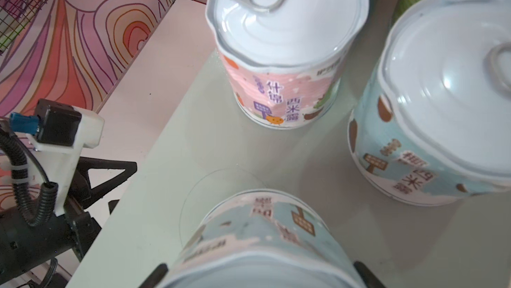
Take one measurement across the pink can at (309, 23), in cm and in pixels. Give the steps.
Actual size ≈ 6.9 cm
Edge pixels: (219, 55), (369, 2)
Apparent size = √((369 − 219)² + (55 − 2)²) = 159 px
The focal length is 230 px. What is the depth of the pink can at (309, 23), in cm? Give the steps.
Distance from the camera = focal length × actual size ÷ apparent size = 230 × 6.9 ÷ 159 = 10.0 cm
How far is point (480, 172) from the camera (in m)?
0.08
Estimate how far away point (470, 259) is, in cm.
11.8
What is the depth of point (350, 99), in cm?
15.5
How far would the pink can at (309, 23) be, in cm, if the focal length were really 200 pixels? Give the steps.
Distance from the camera = focal length × actual size ÷ apparent size = 200 × 6.9 ÷ 159 = 8.7 cm
